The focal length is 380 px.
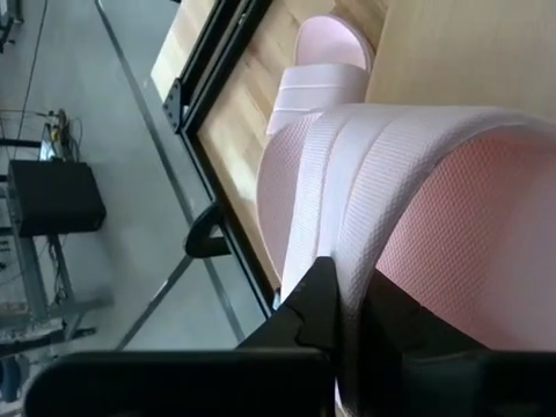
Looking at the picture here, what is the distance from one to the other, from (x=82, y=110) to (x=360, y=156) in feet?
13.08

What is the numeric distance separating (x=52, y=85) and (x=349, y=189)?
4.90m

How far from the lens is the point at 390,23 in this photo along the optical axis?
0.17m

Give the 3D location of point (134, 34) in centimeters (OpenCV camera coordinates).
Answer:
(-100.4, -123.5, 275.5)

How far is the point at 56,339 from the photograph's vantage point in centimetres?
335.6

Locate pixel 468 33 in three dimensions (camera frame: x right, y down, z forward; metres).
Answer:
(0.079, -0.073, 0.148)

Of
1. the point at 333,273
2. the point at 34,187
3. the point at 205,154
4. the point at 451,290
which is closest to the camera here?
the point at 333,273

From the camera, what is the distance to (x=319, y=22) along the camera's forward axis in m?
0.37

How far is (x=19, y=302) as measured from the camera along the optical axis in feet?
9.85

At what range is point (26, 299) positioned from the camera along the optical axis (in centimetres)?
302.0

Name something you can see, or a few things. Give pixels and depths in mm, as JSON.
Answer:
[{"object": "wide ribbed strap", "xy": [404, 151], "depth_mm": 85}]

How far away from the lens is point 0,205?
3375 millimetres

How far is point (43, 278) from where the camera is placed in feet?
10.70

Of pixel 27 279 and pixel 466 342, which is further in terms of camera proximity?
pixel 27 279

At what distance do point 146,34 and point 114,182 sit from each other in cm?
116.7

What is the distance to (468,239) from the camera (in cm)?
13.2

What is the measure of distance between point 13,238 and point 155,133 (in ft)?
5.65

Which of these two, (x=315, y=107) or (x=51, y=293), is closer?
(x=315, y=107)
